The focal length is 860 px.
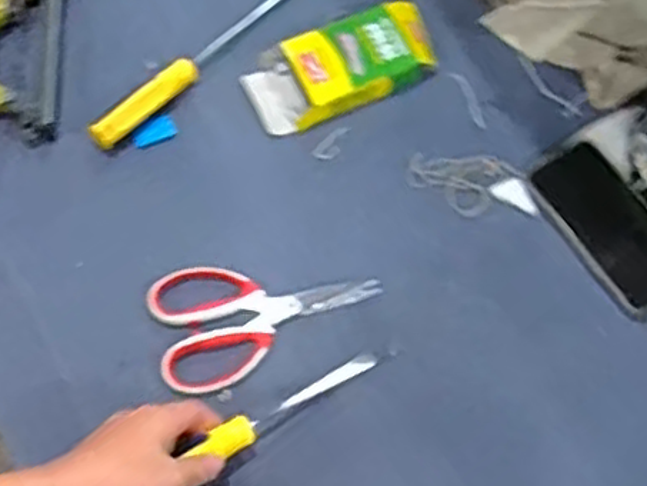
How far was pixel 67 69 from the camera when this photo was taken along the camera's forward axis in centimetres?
81.6

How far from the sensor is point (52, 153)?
78.4 cm

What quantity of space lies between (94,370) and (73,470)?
173 millimetres

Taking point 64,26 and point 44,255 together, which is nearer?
point 44,255

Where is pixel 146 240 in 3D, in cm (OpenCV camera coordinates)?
(-15.6, -0.2, 75.4)

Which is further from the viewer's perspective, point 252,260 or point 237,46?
point 237,46

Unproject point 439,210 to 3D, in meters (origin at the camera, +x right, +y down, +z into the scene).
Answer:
(0.103, -0.029, 0.766)

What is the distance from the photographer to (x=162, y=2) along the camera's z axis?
2.804 ft

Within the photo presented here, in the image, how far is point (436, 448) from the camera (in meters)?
0.69

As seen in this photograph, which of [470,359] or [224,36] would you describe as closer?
[470,359]

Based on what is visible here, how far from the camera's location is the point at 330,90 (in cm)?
78.1

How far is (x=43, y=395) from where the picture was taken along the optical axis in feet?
2.31

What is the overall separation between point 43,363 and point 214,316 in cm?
14.7

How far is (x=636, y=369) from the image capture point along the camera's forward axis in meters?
0.71

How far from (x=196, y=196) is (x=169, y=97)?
103mm

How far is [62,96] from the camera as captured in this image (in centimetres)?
79.9

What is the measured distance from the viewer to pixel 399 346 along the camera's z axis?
0.72m

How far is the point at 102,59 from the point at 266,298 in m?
0.29

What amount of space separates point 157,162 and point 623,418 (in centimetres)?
45.9

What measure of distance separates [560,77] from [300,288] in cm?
32.3

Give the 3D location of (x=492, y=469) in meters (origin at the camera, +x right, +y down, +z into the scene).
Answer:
(0.135, 0.181, 0.689)
